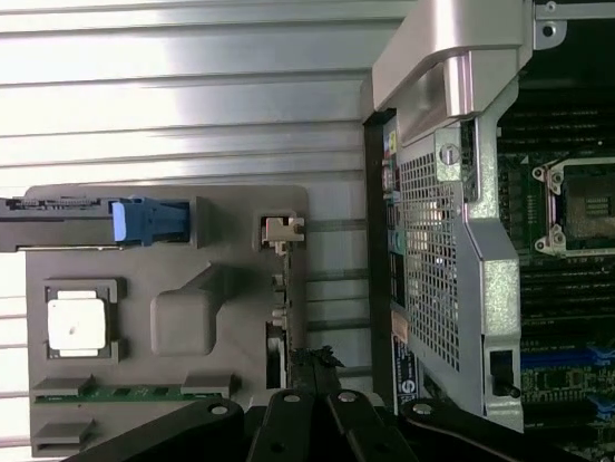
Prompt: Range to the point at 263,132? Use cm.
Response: It's roughly 34.6 centimetres from the lens.

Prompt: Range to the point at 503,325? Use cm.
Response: It's roughly 18.8 centimetres from the lens.

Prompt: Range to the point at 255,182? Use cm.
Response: It's roughly 34.8 centimetres from the lens.

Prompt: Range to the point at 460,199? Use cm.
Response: It's roughly 20.3 centimetres from the lens.

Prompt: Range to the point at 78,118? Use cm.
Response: It's roughly 33.8 centimetres from the lens.

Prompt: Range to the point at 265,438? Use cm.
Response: It's roughly 8.7 centimetres from the lens.

